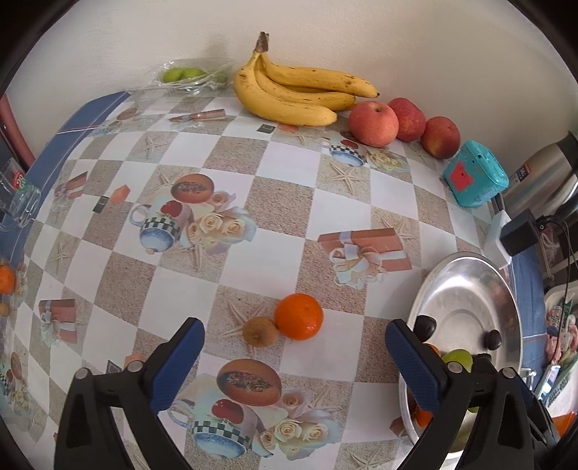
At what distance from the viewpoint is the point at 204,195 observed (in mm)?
218

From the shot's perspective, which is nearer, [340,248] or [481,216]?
[340,248]

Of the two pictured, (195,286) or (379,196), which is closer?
(195,286)

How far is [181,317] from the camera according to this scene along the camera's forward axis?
0.17 m

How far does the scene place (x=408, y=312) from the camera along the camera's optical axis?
0.20m

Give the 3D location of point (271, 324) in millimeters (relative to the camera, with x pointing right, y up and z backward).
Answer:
(-16, -52, -159)

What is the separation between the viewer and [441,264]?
184 mm

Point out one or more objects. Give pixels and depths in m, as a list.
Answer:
- loose orange [299,316]: 0.155 m
- tablecloth [289,203]: 0.223 m

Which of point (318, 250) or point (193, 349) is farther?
point (318, 250)

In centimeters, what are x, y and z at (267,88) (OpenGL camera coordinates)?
(-3.9, 25.2, -26.6)

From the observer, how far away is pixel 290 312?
0.16 m

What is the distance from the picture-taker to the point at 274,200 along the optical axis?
22.3cm

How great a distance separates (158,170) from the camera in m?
0.22

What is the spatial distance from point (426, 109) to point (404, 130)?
0.12 metres

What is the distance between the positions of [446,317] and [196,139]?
0.38m

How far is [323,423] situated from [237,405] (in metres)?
0.07

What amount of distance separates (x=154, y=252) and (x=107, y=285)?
6.7cm

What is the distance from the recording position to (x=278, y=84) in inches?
10.88
